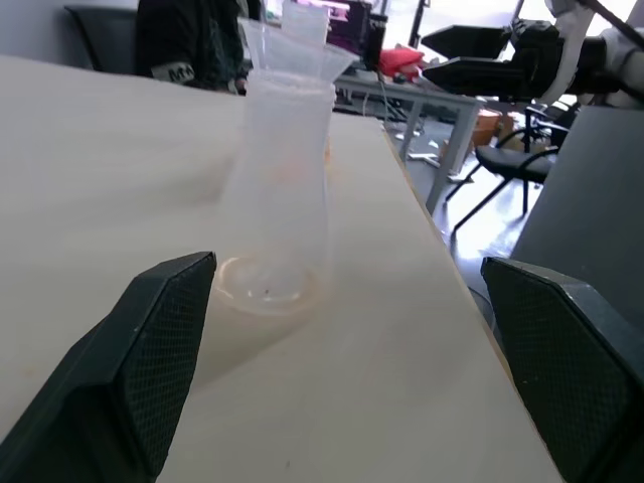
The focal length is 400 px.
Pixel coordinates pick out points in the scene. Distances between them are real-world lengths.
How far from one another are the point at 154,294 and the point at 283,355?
148mm

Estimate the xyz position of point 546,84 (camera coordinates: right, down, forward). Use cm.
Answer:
(18.5, -13.1, 32.3)

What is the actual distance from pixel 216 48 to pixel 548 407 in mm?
1114

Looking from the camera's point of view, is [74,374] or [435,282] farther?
[435,282]

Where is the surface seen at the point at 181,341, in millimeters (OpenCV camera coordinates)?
(-28, 20, 78)

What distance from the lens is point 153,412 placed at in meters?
0.066

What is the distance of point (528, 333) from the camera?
0.266 feet

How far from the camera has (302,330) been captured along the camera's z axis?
0.229 m

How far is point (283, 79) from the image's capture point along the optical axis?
19.2 centimetres

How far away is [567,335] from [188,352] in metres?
0.072

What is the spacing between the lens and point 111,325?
0.064 m

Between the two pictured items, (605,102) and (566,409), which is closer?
(566,409)

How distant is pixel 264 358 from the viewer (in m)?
0.205

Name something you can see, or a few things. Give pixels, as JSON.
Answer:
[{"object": "funnel", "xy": [291, 55]}]

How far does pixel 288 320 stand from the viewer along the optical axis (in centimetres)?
23.4

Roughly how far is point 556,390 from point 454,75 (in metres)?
0.314

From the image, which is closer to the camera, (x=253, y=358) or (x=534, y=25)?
(x=253, y=358)

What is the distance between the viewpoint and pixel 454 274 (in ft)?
1.053
